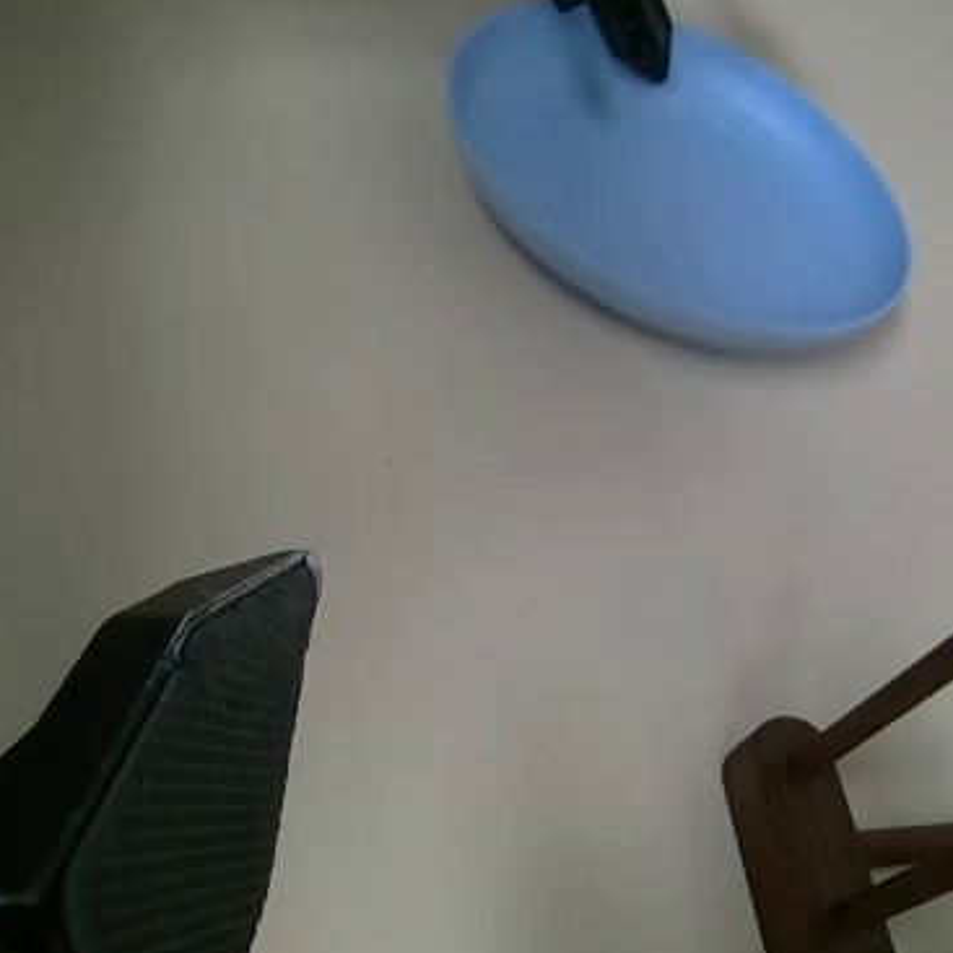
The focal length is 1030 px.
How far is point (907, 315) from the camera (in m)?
0.420
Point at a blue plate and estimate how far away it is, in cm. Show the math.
Pixel: (681, 180)
Edge pixels: (452, 68), (900, 292)
Span in the image = sqrt((900 - 452)^2 + (292 - 68)^2) = 501 px
True span: about 18.3 cm
Depth = focal length * true span / span in the image = 1030 * 18.3 / 501 = 37.6 cm
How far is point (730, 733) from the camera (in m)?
0.273
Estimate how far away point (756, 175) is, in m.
0.420
